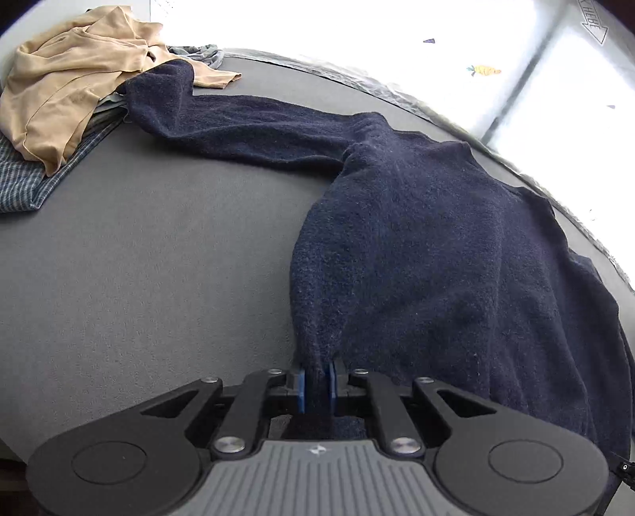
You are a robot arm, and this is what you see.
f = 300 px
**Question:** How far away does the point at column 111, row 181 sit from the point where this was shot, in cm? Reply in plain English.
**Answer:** The camera is separated from the point at column 111, row 181 by 23.7 centimeters.

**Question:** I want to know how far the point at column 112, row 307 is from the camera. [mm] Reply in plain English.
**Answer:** From the viewpoint of this photo, the point at column 112, row 307 is 177 millimeters away.

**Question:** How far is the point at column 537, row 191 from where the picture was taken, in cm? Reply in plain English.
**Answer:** Along the camera's viewing axis, the point at column 537, row 191 is 51.8 centimeters out.

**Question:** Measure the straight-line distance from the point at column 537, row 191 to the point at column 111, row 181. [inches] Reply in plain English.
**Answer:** Straight-line distance, the point at column 537, row 191 to the point at column 111, row 181: 31.0 inches.

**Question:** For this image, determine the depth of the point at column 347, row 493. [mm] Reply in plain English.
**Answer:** In camera coordinates, the point at column 347, row 493 has a depth of 46 millimeters.

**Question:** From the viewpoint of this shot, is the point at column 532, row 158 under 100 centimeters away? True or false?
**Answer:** true

